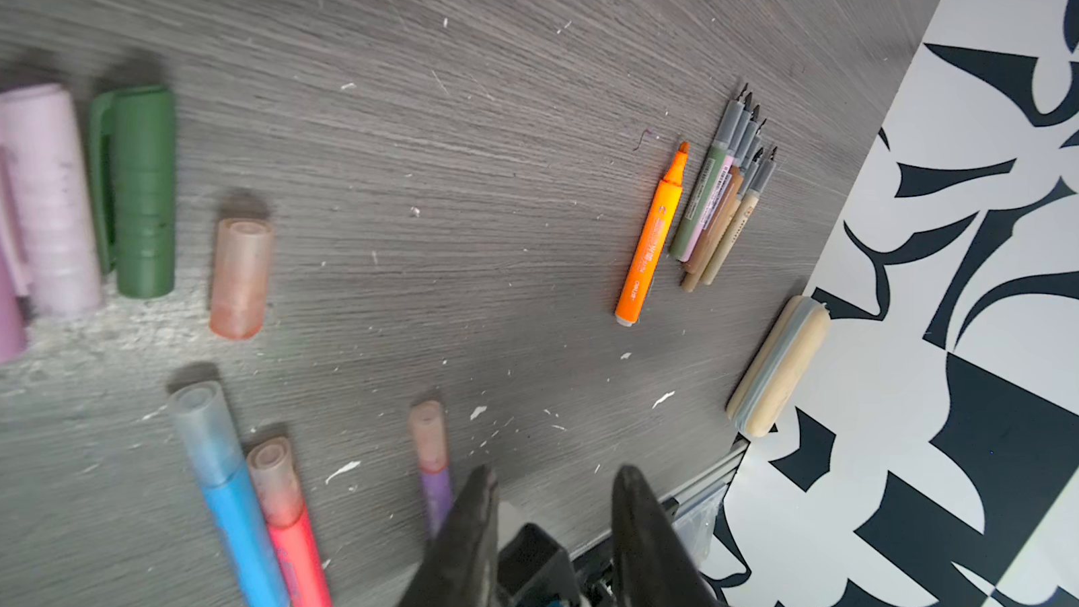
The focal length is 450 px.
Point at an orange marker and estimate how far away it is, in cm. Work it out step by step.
Location: (672, 184)
Opposite edges: (623, 325), (685, 142)
Size in pixels = √((685 − 623)² + (325 − 142)²) = 193 px
Physical size ≈ 12.2 cm
Depth = focal length × physical size / size in pixels = 450 × 12.2 / 193 = 28.4 cm
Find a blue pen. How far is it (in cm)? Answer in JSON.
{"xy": [196, 405], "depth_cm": 15.7}
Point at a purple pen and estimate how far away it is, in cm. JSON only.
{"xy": [425, 414], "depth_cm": 24.2}
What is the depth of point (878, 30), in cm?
44.9
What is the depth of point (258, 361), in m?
0.174
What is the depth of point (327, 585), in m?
0.243
